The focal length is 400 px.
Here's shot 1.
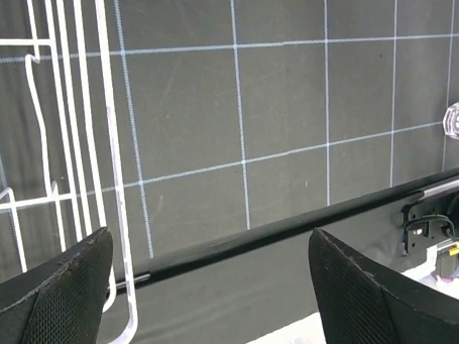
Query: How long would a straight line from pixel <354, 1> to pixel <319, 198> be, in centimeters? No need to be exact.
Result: Roughly 21 cm.
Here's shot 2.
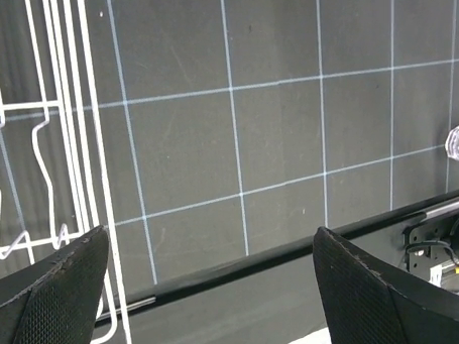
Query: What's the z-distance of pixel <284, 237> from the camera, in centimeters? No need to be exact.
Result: Roughly 45 cm.
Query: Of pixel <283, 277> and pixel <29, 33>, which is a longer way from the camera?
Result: Pixel <283, 277>.
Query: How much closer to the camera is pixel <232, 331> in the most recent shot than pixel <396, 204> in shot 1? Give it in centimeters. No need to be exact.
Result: 7 cm.
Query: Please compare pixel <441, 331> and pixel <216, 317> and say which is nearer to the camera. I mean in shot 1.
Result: Pixel <441, 331>.
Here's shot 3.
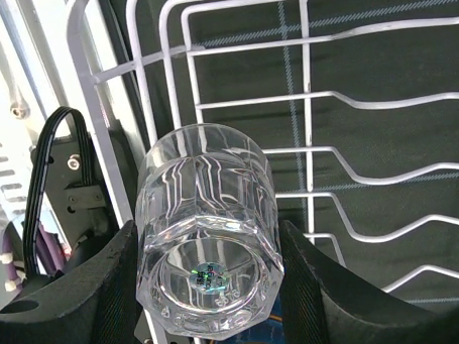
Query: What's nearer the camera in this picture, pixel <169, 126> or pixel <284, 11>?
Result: Pixel <284, 11>.
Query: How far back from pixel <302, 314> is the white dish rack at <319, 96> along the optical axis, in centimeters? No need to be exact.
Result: Roughly 13 cm.
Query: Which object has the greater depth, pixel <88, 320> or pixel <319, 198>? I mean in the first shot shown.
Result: Pixel <319, 198>.
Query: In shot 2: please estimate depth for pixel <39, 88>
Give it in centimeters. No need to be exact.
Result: Roughly 32 cm.
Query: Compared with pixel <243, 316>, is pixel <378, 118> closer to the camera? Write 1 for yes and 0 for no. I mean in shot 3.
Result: 0
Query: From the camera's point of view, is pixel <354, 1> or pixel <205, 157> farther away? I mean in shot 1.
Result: Pixel <354, 1>.
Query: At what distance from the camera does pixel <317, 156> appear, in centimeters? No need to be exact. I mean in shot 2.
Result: Roughly 45 cm.
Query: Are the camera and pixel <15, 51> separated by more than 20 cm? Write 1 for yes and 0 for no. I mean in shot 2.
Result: 1
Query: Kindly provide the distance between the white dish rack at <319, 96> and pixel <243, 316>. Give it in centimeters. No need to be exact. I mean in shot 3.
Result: Roughly 14 cm.
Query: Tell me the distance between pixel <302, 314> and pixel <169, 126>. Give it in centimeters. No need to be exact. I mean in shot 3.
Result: Roughly 18 cm.
